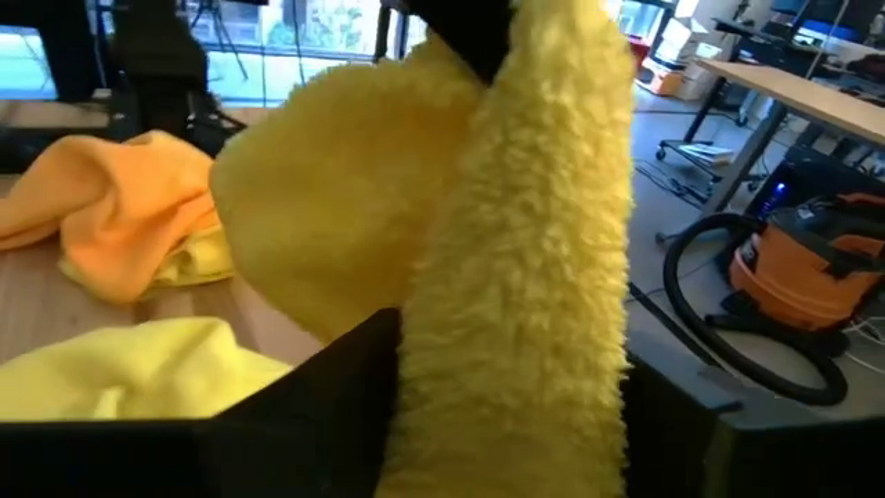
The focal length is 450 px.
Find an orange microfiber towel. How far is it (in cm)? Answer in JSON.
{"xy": [118, 194], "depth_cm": 35.5}
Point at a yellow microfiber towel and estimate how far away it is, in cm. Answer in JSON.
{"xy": [168, 368], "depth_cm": 26.5}
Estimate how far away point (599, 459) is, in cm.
7.0
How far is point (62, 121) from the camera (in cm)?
55.9
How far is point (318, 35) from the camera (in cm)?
327.8
